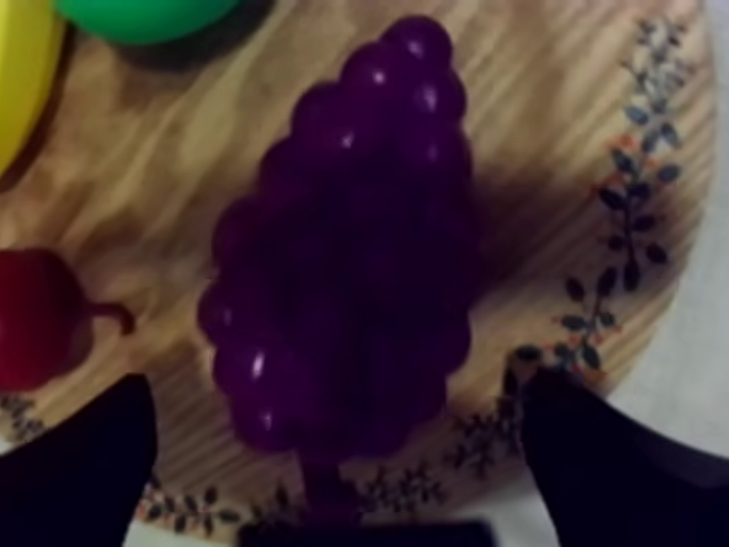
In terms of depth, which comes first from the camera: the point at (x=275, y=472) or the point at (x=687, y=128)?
The point at (x=687, y=128).
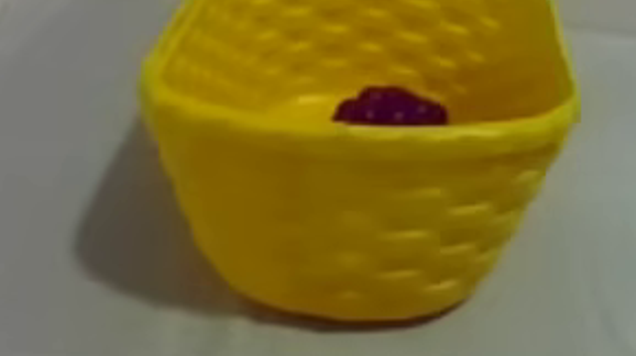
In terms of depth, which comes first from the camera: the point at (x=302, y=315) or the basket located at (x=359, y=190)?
The basket located at (x=359, y=190).
